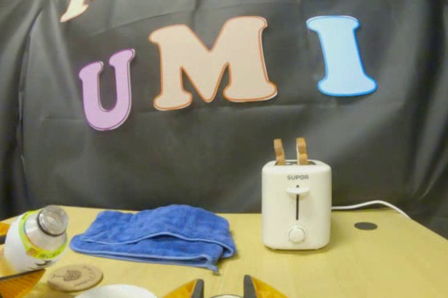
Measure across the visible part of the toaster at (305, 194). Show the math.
Real span ≈ 12.6 cm
Endpoints: (261, 194), (332, 194)
Span in the image = 332 − 261 = 71 px
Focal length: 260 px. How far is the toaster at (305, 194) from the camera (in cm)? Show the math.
Distance = focal length × real span ÷ span in the image = 260 × 12.6 ÷ 71 = 46.1 cm
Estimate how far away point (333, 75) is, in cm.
62.7
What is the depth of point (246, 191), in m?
0.769
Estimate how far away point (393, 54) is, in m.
0.537
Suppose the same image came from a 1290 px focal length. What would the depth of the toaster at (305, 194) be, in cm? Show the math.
Distance = focal length × real span ÷ span in the image = 1290 × 12.6 ÷ 71 = 228.9 cm
